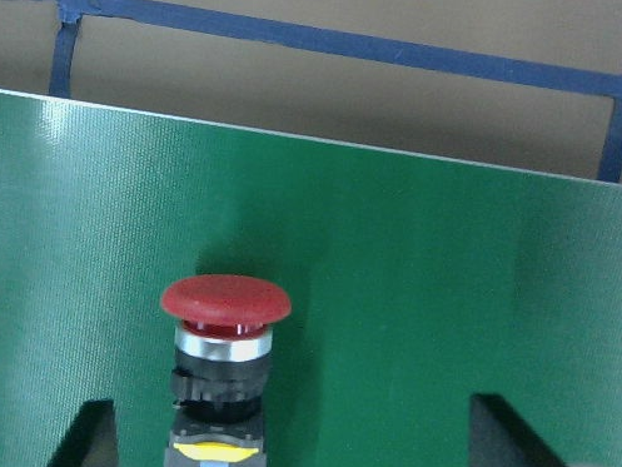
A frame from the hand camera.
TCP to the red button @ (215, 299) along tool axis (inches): 0.7
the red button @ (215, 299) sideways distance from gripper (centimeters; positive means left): 2.1
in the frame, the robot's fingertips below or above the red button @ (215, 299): below
